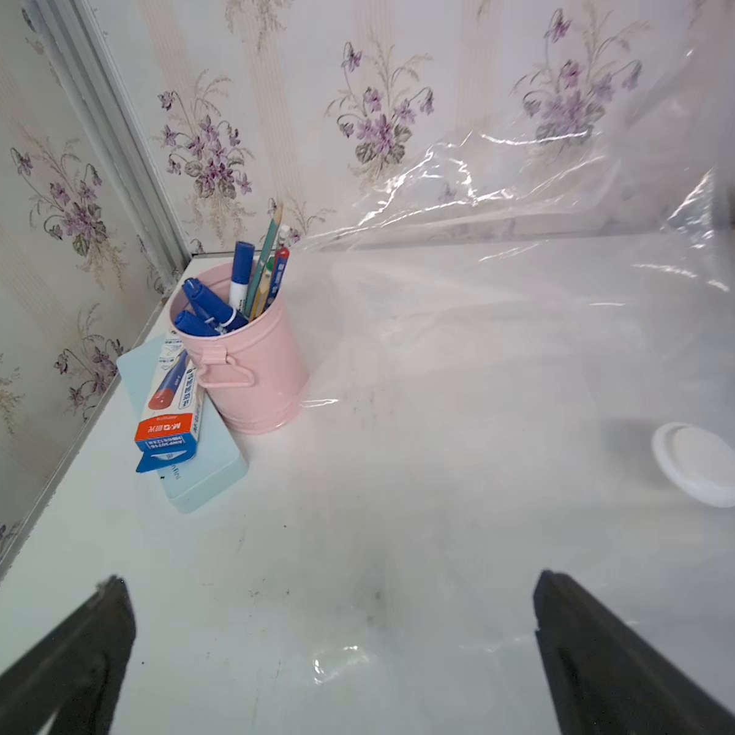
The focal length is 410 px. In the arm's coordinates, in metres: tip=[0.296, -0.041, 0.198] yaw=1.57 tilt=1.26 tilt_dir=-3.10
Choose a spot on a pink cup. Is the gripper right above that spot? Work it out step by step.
Pink cup: pixel (248, 363)
Where the gripper would land: (392, 717)
Offset right in the image ≈ -0.087 m
Offset up in the image ≈ 0.190 m
Image right, in the arm's axes = (cos(yaw), sin(yaw)) = (cos(1.57), sin(1.57)) = (0.001, 1.000)
Image up, in the arm's axes = (-sin(yaw), cos(yaw)) = (-1.000, 0.001)
Move = offset right * image right + offset up * image up = -0.087 * (0.001, 1.000) + 0.190 * (-1.000, 0.001) = (-0.190, -0.087) m
New position = tip + move = (0.296, -0.041) + (-0.190, -0.087) = (0.106, -0.128) m
Length of the move = sqrt((-0.190)^2 + (-0.087)^2) = 0.209 m
Lined up (within 0.02 m)? 0.209 >= 0.02, so no
